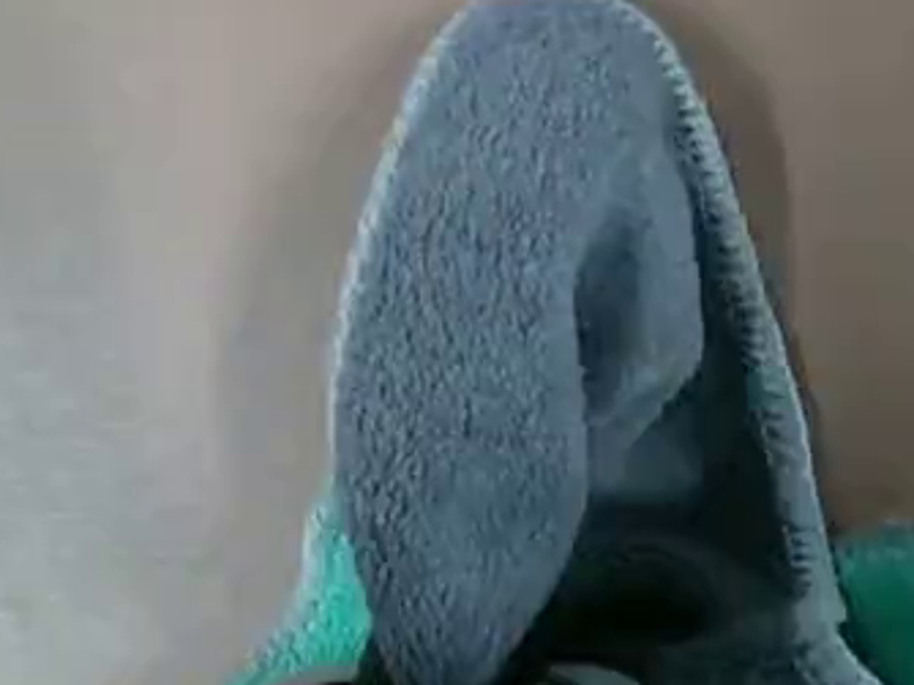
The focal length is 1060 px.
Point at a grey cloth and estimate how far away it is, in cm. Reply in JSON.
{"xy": [574, 459], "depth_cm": 12.4}
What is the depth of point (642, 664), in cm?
14.0
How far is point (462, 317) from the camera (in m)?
0.124
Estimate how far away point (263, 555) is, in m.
0.169
